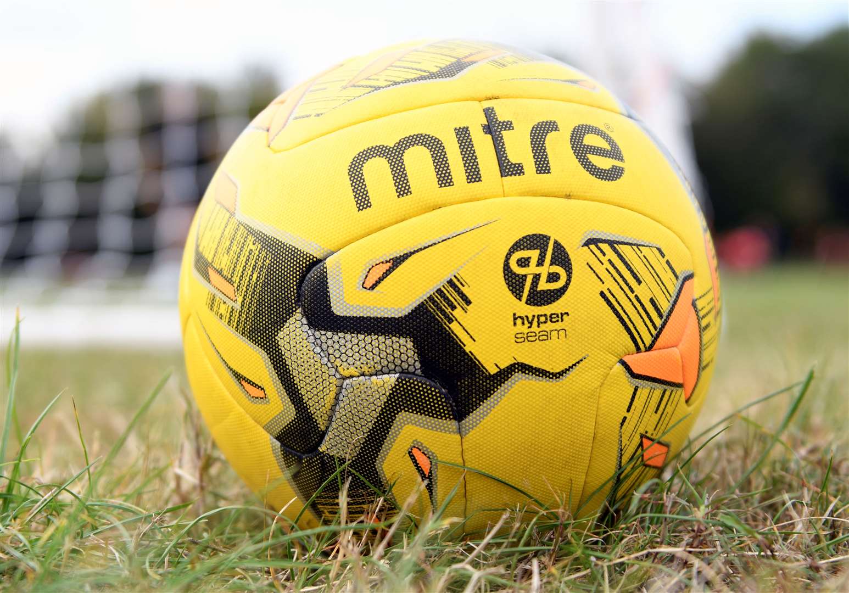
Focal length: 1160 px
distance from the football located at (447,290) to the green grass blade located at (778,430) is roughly 173 mm
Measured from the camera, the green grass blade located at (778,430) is 515 mm away.
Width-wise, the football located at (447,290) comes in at 216 mm.
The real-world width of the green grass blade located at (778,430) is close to 3 mm.
